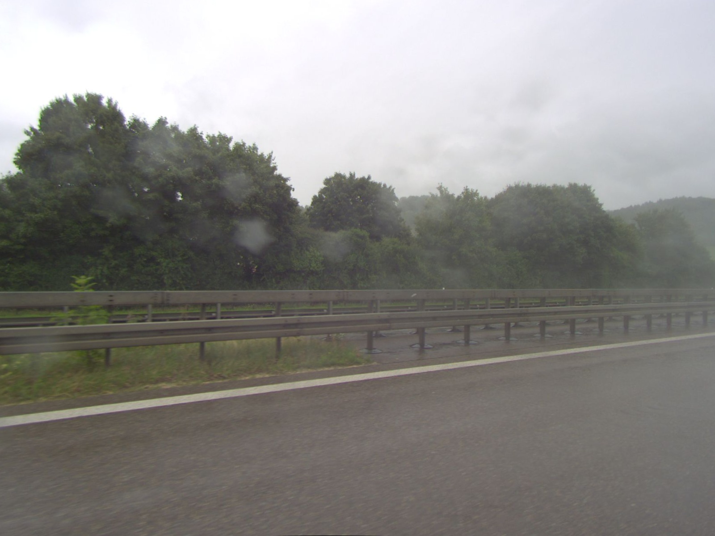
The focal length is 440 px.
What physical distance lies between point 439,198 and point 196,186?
25228 mm

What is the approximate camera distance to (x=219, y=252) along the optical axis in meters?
29.7

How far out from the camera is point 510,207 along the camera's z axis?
4860cm

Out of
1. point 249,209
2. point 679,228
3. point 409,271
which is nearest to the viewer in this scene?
point 249,209

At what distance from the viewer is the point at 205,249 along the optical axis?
30105 millimetres

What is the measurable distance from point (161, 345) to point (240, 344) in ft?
4.18

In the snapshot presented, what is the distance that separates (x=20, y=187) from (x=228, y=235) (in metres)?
11.7

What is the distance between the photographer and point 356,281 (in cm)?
3505

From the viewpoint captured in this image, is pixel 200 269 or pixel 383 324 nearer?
pixel 383 324

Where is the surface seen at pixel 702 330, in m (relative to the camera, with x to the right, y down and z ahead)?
(9.31, 1.63, 12.48)

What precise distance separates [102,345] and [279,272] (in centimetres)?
2680

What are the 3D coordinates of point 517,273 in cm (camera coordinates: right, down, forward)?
(1642, 51, 4639)

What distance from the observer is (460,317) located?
9.21 meters

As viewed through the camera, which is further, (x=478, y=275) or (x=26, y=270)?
(x=478, y=275)

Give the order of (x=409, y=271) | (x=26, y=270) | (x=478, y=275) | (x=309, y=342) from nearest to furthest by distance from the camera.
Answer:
(x=309, y=342)
(x=26, y=270)
(x=409, y=271)
(x=478, y=275)

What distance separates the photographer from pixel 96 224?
25214 mm

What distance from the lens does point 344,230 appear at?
3564 cm

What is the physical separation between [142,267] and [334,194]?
20.8 meters

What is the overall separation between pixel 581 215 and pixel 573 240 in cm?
361

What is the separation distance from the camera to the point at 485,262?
44.1m

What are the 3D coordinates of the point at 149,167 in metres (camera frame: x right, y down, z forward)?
(-12.64, -5.83, 25.99)

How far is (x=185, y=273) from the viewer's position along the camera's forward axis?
28441 millimetres

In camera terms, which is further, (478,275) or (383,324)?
(478,275)
